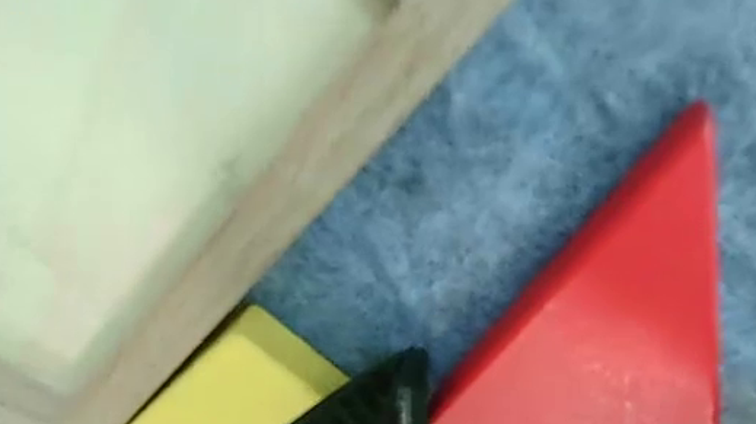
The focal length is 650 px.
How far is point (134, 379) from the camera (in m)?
0.11
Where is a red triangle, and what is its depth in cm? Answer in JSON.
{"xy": [641, 292], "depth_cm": 9.7}
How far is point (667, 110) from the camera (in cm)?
9.1
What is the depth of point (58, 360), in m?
0.12
